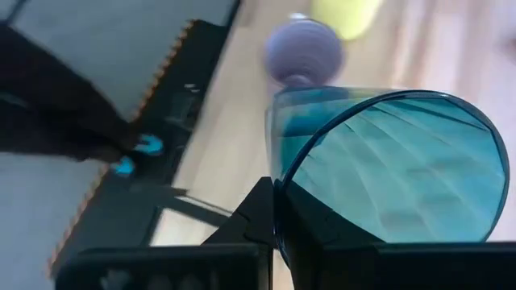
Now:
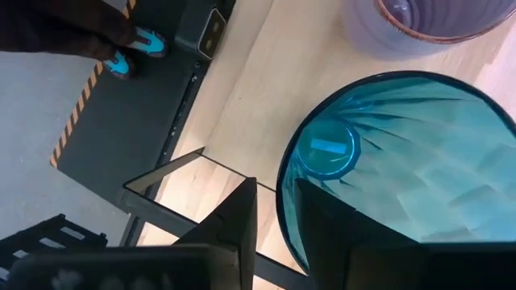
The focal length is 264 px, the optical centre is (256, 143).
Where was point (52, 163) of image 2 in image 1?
[46, 273]
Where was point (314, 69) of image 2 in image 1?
[261, 126]
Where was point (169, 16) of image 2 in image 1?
[166, 122]
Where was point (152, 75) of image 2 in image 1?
[151, 171]
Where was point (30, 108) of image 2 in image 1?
[32, 216]
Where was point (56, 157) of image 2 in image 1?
[51, 263]
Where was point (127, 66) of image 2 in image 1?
[131, 167]
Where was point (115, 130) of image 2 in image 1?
[113, 228]
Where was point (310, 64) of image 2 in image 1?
[258, 123]
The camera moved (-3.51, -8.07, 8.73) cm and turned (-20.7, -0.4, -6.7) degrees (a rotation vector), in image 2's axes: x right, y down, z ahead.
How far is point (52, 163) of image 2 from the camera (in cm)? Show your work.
In image 1: (46, 273)
Lens distortion: small
With the camera's turn undone = (46, 273) rotated by (20.7, 0.4, 6.7) degrees = (59, 146)
Shift in y = 146 − 163 = -17 px
Pixels from centre = 146 − 143 = 3 px
Depth = (focal length × move down − pixels from centre × move ahead) ÷ shift = (264 × (-8.07) − 3 × 8.73) ÷ (-17) = (-2130.48 − 26.19) ÷ (-17) = -2156.67 ÷ (-17) = 126.9 cm
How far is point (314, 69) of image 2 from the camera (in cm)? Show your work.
In image 1: (261, 126)
Lens distortion: small
With the camera's turn undone = (261, 126) rotated by (20.7, 0.4, 6.7) degrees = (272, 24)
Shift in y = 24 − 69 = -45 px
Pixels from centre = 24 − 143 = -119 px
Depth = (focal length × move down − pixels from centre × move ahead) ÷ shift = (264 × (-8.07) − (-119) × 8.73) ÷ (-45) = (-2130.48 − (-1038.87)) ÷ (-45) = -1091.61 ÷ (-45) = 24.3 cm
